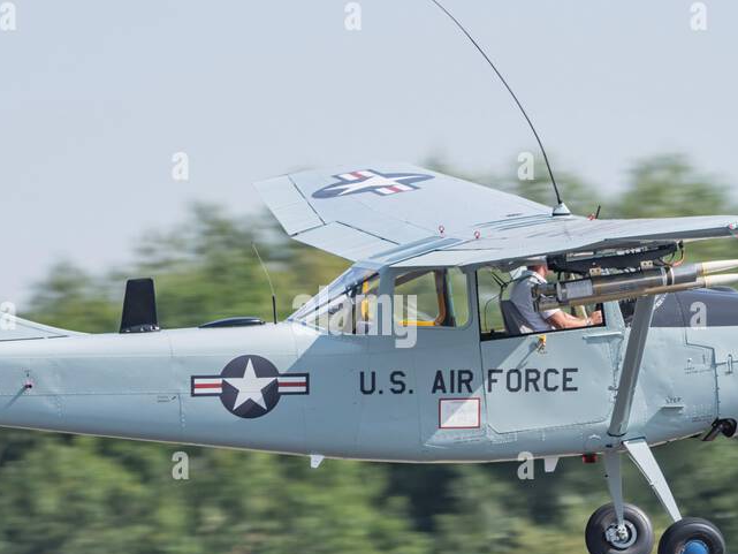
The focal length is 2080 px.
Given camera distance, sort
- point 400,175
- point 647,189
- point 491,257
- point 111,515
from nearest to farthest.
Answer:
point 491,257 < point 400,175 < point 111,515 < point 647,189

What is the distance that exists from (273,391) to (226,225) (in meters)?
33.4

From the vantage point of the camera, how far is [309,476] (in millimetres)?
44220

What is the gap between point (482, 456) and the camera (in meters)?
17.2

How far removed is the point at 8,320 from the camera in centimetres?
1704

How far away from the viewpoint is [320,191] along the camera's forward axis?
19.9m

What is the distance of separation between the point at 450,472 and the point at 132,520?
7177 mm

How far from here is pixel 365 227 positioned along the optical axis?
18524 mm

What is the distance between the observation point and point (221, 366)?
16929 millimetres

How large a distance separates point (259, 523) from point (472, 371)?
2729 cm

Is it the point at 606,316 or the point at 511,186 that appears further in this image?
the point at 511,186

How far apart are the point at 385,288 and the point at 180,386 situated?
1.85 meters

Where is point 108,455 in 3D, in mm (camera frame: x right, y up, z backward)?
(-5688, -3898, -45300)

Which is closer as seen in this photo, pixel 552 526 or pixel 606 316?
pixel 606 316

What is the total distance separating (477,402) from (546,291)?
1090 mm

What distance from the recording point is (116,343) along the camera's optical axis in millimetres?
16901

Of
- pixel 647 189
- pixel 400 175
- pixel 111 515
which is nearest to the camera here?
pixel 400 175

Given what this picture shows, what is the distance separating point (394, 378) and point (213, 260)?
32.0 metres

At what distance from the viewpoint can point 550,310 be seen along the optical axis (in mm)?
17031

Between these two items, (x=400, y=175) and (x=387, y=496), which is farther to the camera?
(x=387, y=496)

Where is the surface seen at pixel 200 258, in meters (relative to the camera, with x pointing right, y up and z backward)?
(-3.97, 0.43, -49.17)

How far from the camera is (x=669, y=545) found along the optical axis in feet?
59.2

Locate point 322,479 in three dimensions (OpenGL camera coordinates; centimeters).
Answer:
(-98, -430, -4403)
